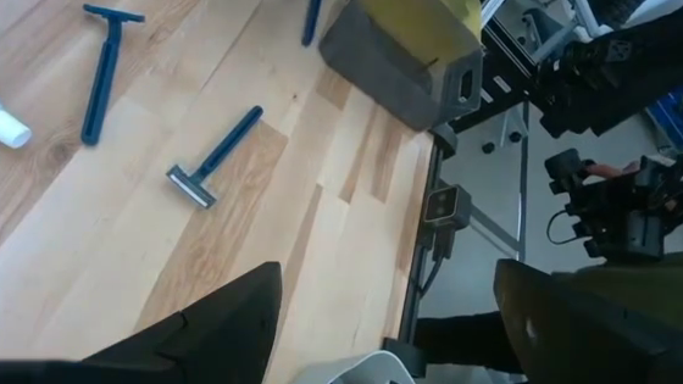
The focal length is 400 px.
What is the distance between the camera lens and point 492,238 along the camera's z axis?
2030mm

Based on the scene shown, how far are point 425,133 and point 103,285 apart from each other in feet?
1.337

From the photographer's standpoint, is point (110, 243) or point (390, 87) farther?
point (390, 87)

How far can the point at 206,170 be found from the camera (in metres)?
0.327

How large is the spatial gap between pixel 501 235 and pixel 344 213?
1905mm

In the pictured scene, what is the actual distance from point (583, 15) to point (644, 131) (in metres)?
3.385

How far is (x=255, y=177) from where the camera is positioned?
1.181 feet

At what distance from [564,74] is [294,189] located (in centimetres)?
64.3

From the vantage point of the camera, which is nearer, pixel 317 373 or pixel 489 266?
pixel 317 373

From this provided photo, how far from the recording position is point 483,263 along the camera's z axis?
1.913m

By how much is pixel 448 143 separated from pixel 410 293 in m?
0.224

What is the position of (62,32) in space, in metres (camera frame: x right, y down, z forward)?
(-0.206, -0.118, 0.301)

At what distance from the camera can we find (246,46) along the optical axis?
15.76 inches

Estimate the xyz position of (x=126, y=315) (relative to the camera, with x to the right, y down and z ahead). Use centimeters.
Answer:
(-14.5, 8.3, 26.8)

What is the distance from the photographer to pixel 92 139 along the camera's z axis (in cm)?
28.4

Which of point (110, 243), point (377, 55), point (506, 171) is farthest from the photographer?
point (506, 171)

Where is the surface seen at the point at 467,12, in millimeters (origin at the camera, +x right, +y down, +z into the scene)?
(198, -281, 615)

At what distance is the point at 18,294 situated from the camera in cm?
24.0

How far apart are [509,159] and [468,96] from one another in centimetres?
216.5

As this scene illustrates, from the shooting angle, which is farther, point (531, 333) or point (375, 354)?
point (375, 354)

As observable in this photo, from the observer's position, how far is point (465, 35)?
527 millimetres

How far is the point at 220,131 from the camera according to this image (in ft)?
1.158

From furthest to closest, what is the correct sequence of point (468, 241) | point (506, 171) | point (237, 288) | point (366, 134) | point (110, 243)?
point (506, 171)
point (468, 241)
point (366, 134)
point (110, 243)
point (237, 288)
